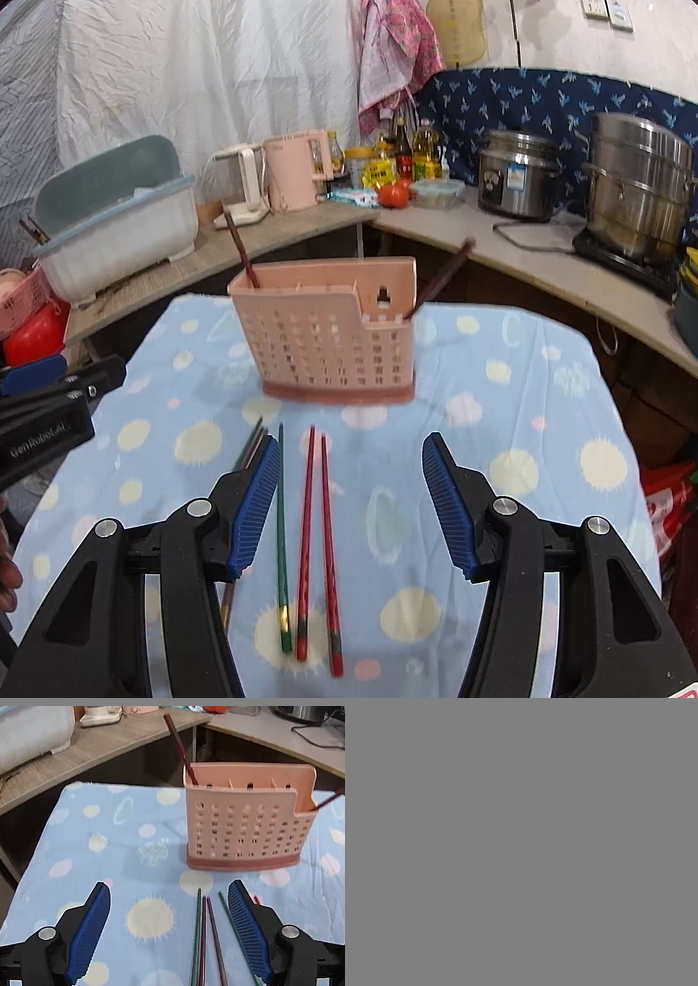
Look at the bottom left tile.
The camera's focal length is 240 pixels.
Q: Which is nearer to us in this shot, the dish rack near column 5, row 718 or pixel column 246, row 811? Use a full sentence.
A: In the comparison between the dish rack near column 5, row 718 and pixel column 246, row 811, the closer to the camera is pixel column 246, row 811.
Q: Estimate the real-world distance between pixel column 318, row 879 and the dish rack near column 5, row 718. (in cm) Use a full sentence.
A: Pixel column 318, row 879 and the dish rack near column 5, row 718 sit about 69 centimetres from each other.
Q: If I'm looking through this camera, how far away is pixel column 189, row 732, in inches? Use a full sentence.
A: From the viewpoint of this photo, pixel column 189, row 732 is 32 inches away.
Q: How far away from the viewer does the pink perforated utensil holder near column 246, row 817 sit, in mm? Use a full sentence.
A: The depth of the pink perforated utensil holder near column 246, row 817 is 291 millimetres.
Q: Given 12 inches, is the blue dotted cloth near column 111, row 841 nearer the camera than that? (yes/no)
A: no
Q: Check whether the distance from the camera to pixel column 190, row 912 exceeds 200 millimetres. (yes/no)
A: yes
